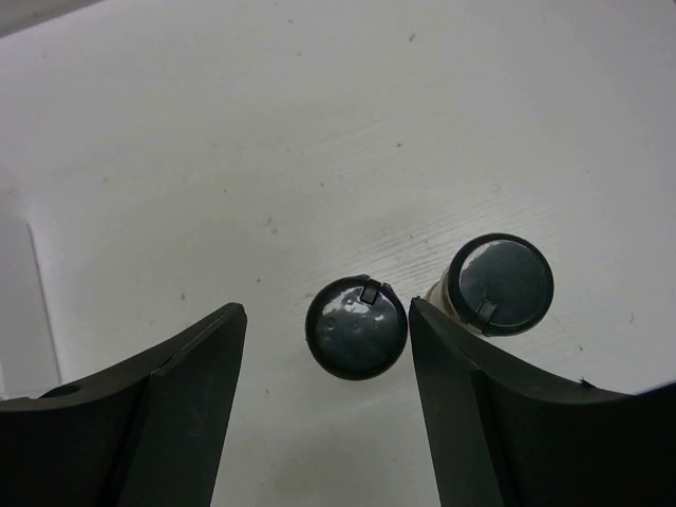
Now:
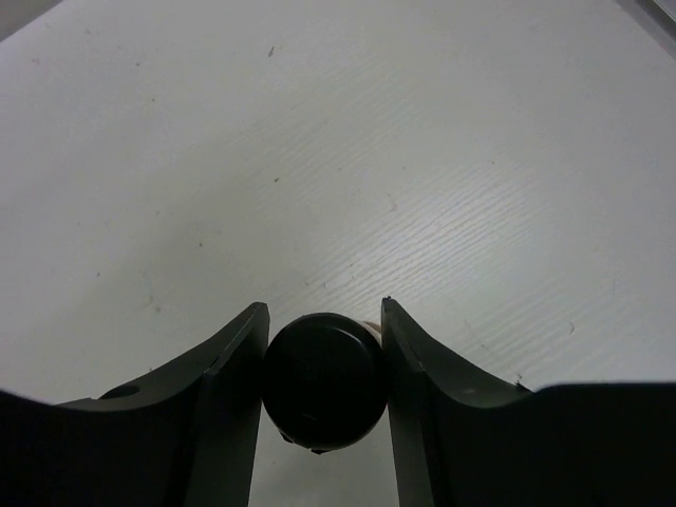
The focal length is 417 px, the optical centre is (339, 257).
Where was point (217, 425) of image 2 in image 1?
on the gripper
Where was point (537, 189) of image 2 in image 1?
[621, 200]
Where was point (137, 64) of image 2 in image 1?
[290, 22]
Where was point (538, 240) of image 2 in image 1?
[615, 241]
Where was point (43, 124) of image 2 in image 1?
[196, 54]
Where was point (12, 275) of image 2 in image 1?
[146, 176]
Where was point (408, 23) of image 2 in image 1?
[534, 41]
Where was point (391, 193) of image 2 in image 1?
[497, 177]
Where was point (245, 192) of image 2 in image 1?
[370, 150]
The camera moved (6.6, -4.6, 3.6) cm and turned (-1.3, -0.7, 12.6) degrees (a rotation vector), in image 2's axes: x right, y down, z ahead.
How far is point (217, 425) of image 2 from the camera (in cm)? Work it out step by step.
In image 1: it moves with the camera, so can't triangulate
Depth ≈ 8.2 cm
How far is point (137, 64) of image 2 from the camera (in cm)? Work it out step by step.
In image 1: (290, 22)
Lens distortion: small
With the camera's turn undone = (290, 22) rotated by (1.3, 0.7, -12.6) degrees = (243, 26)
Parallax in x = 243 − 137 = 106 px
Pixels from centre = 243 − 339 = -96 px
Depth = (focal length × move right − pixels from centre × move ahead) ÷ parallax = (417 × 6.6 − (-96) × 3.6) ÷ 106 = (2752.2 − (-345.6)) ÷ 106 = 3097.8 ÷ 106 = 29.2 cm
